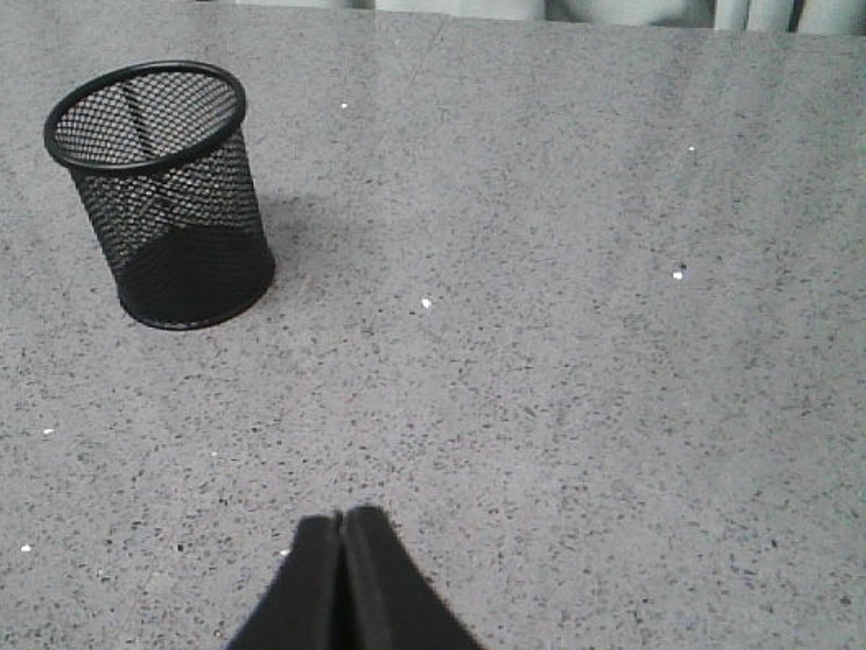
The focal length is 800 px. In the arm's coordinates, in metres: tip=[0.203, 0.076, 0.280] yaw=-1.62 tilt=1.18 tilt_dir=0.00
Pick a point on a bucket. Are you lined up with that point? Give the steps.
Bucket: at (162, 193)
Going straight down, the gripper lands: below the picture
Offset right in the picture ≈ -0.081 m
Offset up in the picture ≈ 0.227 m
Picture right, in the arm's axes = (cos(yaw), sin(yaw)) = (cos(-1.62), sin(-1.62)) = (-0.049, -0.999)
Picture up, in the arm's axes = (-sin(yaw), cos(yaw)) = (0.999, -0.049)
Move = offset right × picture right + offset up × picture up = -0.081 × (-0.049, -0.999) + 0.227 × (0.999, -0.049) = (0.231, 0.070) m
New position = tip + move = (0.203, 0.076) + (0.231, 0.070) = (0.434, 0.146) m
Distance to move = √(0.231² + 0.070²) = 0.241 m
Lined up (within 0.02 m)? 0.241 ≥ 0.02, so no
